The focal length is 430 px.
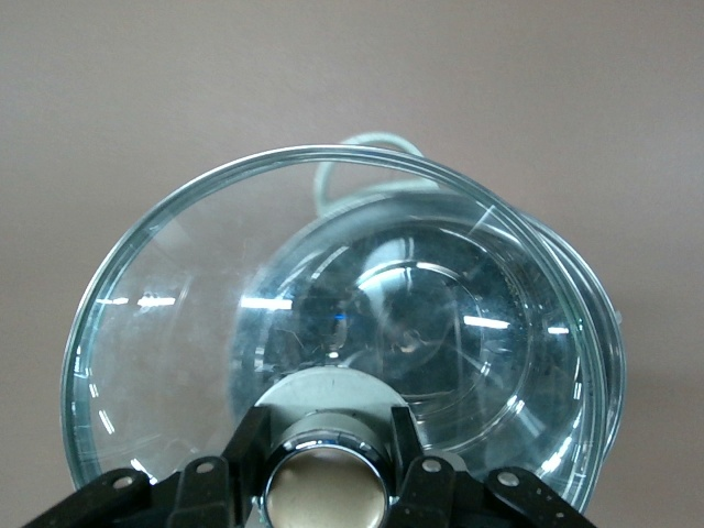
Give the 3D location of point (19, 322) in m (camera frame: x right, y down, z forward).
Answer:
(-0.317, 0.051, 0.399)

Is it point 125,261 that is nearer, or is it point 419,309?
point 125,261

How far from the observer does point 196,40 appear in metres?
0.36

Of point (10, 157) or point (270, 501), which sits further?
point (10, 157)

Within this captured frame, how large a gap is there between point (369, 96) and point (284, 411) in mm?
285

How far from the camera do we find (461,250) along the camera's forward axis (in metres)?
0.22

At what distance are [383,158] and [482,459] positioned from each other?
0.17 metres

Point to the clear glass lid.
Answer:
[199,352]

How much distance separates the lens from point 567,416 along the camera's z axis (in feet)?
0.70

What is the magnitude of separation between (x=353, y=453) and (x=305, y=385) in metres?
0.04

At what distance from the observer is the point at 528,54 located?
34.9 centimetres

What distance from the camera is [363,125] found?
14.25 inches

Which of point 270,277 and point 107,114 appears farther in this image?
point 107,114

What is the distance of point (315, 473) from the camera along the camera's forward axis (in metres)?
0.13

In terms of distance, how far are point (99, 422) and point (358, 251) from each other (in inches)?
5.97

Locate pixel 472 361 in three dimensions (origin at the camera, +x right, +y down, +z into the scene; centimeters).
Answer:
(6.6, 5.3, 24.2)

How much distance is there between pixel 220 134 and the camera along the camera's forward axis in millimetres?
367

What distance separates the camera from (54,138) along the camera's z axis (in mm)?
372
